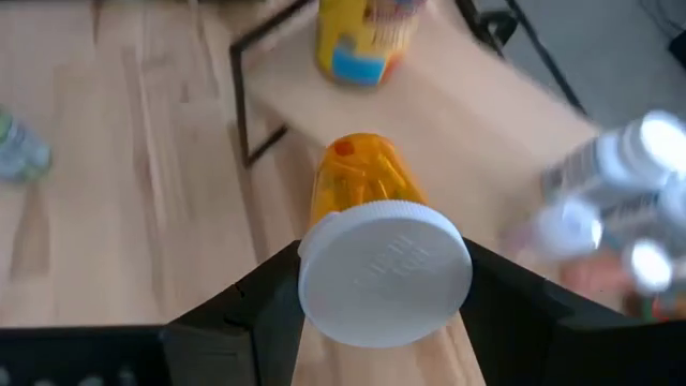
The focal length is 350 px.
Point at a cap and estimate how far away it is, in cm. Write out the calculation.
Position in the image: (384, 284)
Opposite edges: (300, 275), (471, 271)
Size in pixels = √((471 - 300)² + (275 - 271)²) = 171 px
Actual size ≈ 4.3 cm
Distance from the camera = focal length · actual size / size in pixels = 350 · 4.3 / 171 = 8.8 cm
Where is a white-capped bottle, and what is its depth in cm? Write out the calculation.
Position in the image: (623, 166)
Opposite edges: (602, 134), (631, 196)
Size in pixels = √((631 - 602)² + (196 - 134)²) = 68 px
Actual size ≈ 4.8 cm
Distance from the camera = focal length · actual size / size in pixels = 350 · 4.8 / 68 = 24.7 cm
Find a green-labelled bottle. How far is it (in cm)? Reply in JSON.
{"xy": [25, 150], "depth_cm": 32.2}
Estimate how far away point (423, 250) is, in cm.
8.4
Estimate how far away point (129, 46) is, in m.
0.435
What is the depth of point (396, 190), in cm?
10.6
